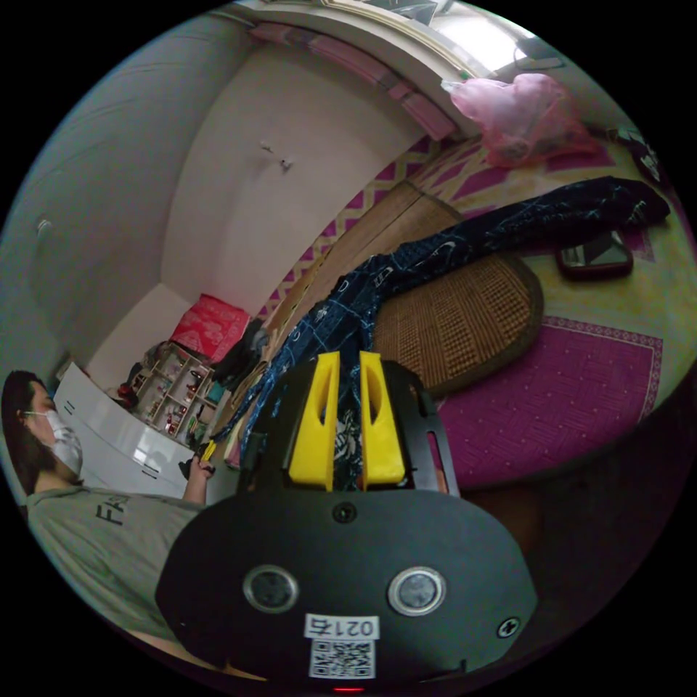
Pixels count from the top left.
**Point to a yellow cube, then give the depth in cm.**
can't see any yellow cube

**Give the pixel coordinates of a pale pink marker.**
not found

**What distance separates pixel column 224, row 255 from the camera?**
roughly 264 cm

**Which one is farther, camera-wise: pixel column 176, row 249 or pixel column 460, row 330?**
pixel column 176, row 249

